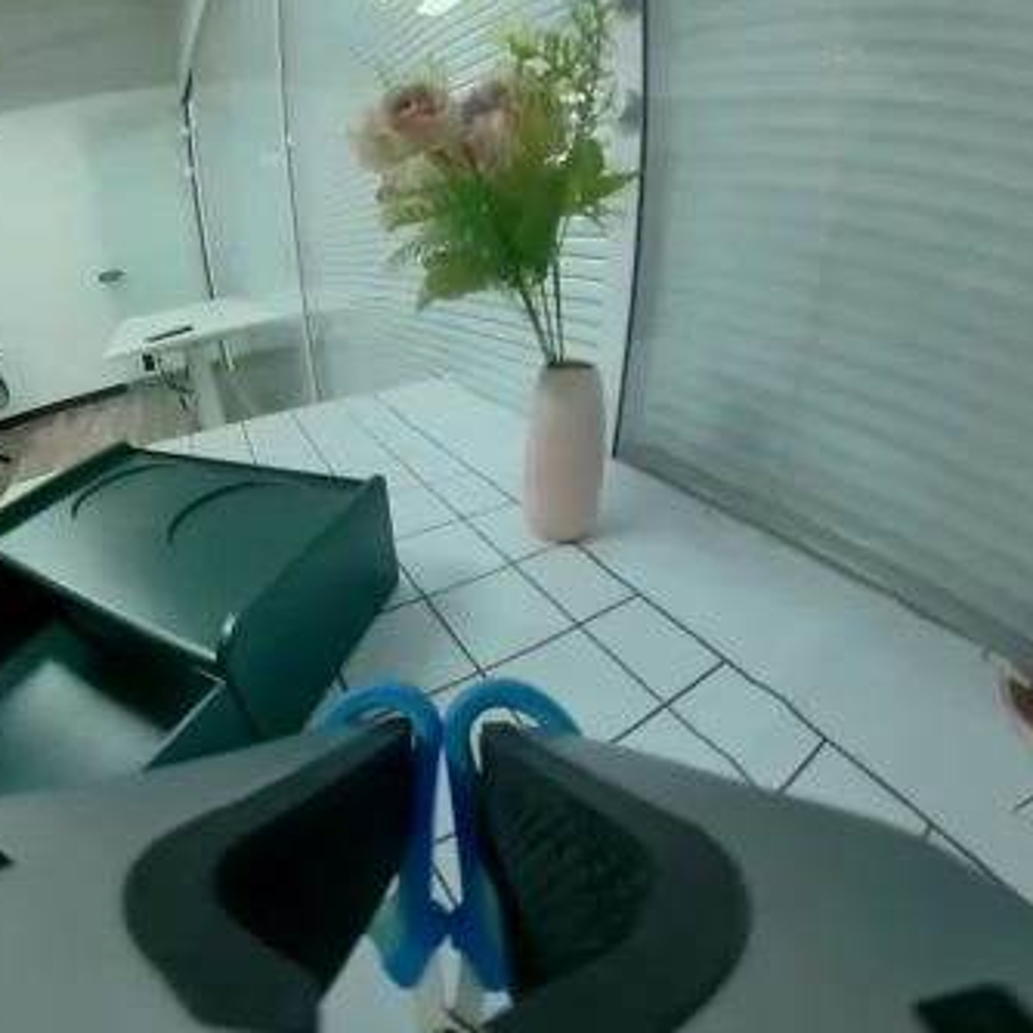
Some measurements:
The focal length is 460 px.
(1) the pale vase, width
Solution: 5.3 centimeters.
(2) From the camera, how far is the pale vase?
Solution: 28.7 centimeters.
